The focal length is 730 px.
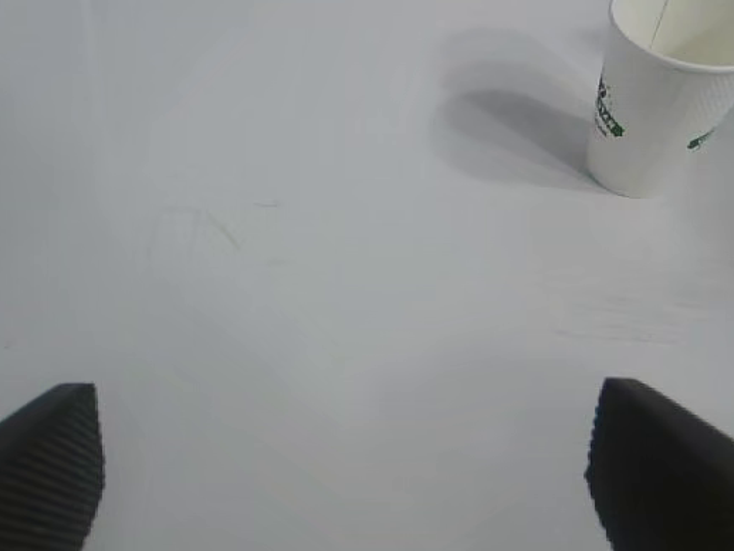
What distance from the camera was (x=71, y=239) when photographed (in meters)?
0.46

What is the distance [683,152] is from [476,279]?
14.2 cm

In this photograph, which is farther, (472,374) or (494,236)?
(494,236)

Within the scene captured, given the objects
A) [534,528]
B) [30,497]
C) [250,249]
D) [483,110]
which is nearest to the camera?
[30,497]

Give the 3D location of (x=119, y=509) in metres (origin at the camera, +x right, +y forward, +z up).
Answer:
(-0.123, 0.366, -0.116)

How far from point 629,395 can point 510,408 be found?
0.953 ft

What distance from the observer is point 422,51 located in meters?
0.57

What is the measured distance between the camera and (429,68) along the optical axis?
1.834 ft

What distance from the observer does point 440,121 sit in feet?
1.72

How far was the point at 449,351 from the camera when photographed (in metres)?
0.42

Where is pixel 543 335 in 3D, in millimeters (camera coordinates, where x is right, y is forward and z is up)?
(101, 423, -34)

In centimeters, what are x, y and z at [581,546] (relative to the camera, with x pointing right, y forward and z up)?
(10.2, 35.8, -12.9)

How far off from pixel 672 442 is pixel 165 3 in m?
0.60

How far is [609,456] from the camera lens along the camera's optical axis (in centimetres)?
12.0

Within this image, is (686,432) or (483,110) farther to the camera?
(483,110)

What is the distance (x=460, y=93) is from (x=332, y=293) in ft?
0.66

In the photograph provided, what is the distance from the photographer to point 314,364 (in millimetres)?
412

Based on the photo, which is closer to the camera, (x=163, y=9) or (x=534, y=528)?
(x=534, y=528)

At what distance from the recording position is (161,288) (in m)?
0.44

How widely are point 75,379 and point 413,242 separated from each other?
0.21m

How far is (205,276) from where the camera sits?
0.45 m

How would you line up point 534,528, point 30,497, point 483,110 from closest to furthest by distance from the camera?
point 30,497 < point 534,528 < point 483,110
